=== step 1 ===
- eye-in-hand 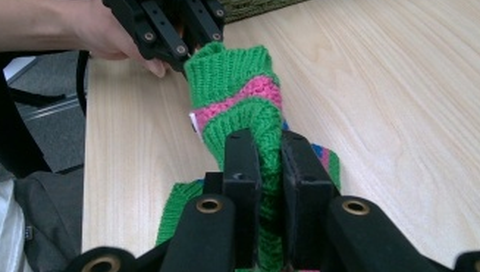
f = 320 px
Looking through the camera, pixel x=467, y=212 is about 20.9 cm away.
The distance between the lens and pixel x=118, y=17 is 22.6 cm.
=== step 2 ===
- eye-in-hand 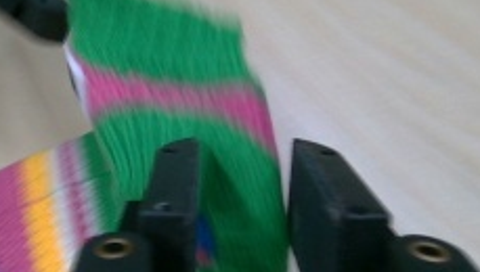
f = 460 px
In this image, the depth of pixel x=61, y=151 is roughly 22.8 cm.
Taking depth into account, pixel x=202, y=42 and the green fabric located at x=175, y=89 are 2.3 cm apart.
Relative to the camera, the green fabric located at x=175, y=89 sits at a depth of 14.6 cm.
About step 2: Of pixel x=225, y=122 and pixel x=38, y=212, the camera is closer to pixel x=225, y=122.
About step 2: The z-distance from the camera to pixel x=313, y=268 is 8.4 cm.
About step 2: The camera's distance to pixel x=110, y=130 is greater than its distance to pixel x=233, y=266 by 2.6 cm.
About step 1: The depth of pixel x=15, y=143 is 49.1 cm.
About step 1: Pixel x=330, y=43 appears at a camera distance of 32.8 cm.
